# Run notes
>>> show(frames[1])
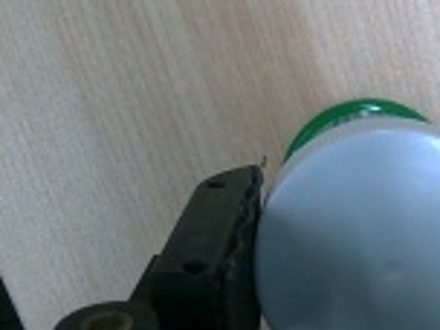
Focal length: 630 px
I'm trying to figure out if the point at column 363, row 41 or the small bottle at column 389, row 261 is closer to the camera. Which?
The small bottle at column 389, row 261.
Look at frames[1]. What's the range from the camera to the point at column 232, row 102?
14.0 cm.
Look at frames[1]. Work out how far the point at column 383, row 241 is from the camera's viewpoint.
8.0 cm.
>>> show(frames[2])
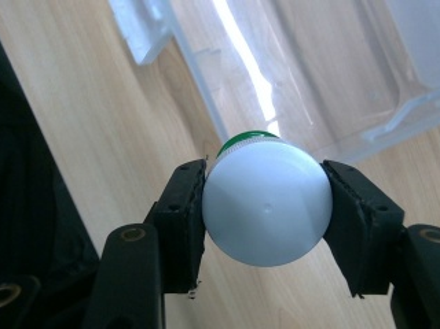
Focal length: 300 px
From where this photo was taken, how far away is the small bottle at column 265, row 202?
8.6 cm.
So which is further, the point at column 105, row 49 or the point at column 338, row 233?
The point at column 105, row 49.
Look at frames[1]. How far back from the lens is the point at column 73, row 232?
15.2 cm.
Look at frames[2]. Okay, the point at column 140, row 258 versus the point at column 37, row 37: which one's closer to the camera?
The point at column 140, row 258.
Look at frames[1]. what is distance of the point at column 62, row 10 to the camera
14.3 cm.
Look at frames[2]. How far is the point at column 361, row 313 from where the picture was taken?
28.0 cm.
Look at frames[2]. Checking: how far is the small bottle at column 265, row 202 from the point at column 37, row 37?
29.7 cm.
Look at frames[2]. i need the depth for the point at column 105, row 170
28.3 cm.
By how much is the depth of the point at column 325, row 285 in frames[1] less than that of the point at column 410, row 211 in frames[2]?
19.7 cm.
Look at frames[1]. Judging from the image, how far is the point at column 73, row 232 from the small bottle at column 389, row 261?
9.0 cm.
